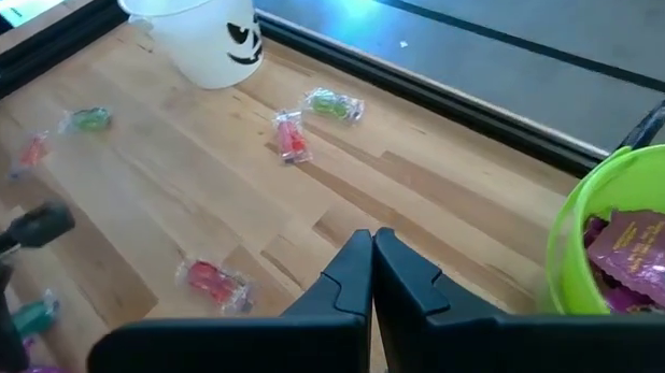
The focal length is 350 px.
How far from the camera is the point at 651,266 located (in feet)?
0.63

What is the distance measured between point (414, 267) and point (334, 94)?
0.36 m

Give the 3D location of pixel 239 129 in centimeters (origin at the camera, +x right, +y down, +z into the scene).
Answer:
(-10.9, -6.7, 41.1)

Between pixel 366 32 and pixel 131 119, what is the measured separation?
168.6cm

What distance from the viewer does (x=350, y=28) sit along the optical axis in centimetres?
193.5

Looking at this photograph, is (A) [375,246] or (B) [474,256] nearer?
(A) [375,246]

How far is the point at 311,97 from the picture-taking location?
1.361 feet

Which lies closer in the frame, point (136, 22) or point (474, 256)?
point (474, 256)

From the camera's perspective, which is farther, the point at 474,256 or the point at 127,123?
the point at 127,123

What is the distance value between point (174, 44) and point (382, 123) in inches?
9.73

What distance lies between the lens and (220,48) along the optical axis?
404mm

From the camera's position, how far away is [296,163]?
14.64 inches

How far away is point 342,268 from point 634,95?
185.4 cm

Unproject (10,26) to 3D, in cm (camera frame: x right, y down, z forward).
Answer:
(-63.6, -31.6, 69.9)

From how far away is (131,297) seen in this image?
1.047 feet

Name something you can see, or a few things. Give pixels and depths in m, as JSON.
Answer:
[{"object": "green bucket", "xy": [593, 221], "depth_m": 0.226}]

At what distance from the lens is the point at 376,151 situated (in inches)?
14.35

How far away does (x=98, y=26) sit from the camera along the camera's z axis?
0.57m
